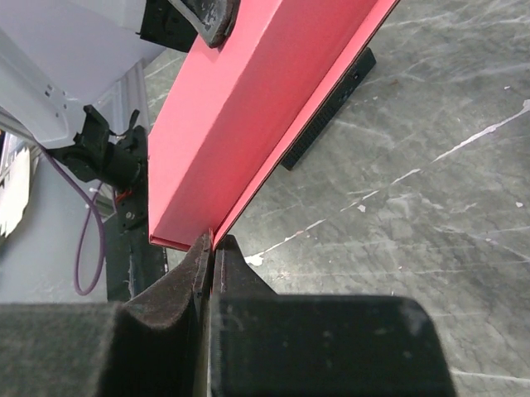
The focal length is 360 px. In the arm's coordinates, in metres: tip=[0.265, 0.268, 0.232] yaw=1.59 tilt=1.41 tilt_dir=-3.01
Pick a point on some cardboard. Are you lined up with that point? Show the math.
Cardboard: pixel (253, 84)
Going straight down, the gripper lands at: (373, 321)
Error right in the picture ≈ 0.045 m (measured parallel to the ground, though from here the point appears left of the landing spot)
Error up in the picture ≈ 0.027 m
Picture right, in the arm's axes = (cos(yaw), sin(yaw)) = (cos(1.59), sin(1.59)) = (-0.019, 1.000)
Picture up, in the arm's axes = (-sin(yaw), cos(yaw)) = (-1.000, -0.019)
Move = error right × picture right + error up × picture up = 0.045 × (-0.019, 1.000) + 0.027 × (-1.000, -0.019) = (-0.028, 0.044) m
Goal = tip + move = (0.265, 0.268) + (-0.028, 0.044) = (0.237, 0.312) m
Distance to move = √((-0.028)² + 0.044²) = 0.052 m
Lined up (within 0.02 m)? 0.052 ≥ 0.02, so no
